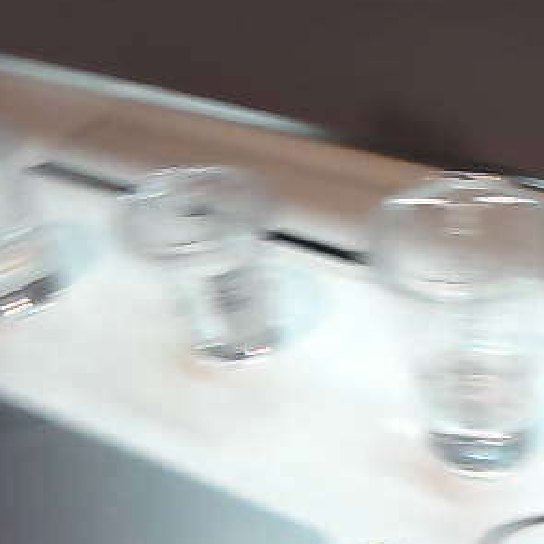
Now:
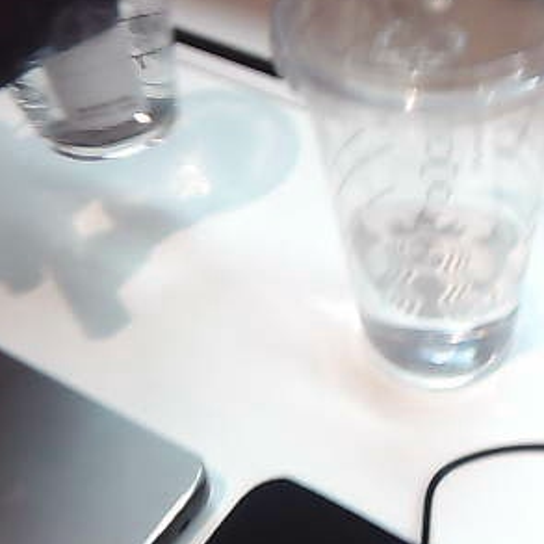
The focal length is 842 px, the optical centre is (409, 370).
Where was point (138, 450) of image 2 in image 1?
[277, 534]
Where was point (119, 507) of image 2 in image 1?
out of view
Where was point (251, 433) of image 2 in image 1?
[351, 520]
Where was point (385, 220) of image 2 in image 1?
[447, 366]
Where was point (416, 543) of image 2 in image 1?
out of view
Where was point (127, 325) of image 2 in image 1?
[249, 448]
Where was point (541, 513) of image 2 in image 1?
out of view
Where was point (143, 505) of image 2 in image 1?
out of view
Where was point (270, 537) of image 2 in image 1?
out of view
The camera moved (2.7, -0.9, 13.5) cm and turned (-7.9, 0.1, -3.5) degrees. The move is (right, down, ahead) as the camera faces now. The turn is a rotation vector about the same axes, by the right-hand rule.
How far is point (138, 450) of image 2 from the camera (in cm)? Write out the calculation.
Same point in image 1: (277, 534)
Lens distortion: small
Corrected for the turn = (277, 534) rotated by (7.9, -0.1, 3.5) degrees = (272, 408)
Parallax in x = 272 − 138 = 134 px
Pixels from centre = 272 − 409 = -137 px
Depth = (focal length × move right − pixels from centre × move ahead) / parallax = (842 × 2.7 − (-137) × 13.5) / 134 = (2273.4 − (-1849.5)) / 134 = 4122.9 / 134 = 30.8 cm
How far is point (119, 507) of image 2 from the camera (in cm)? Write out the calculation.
Same point in image 1: out of view, so can't triangulate
Depth ≈ 29.5 cm
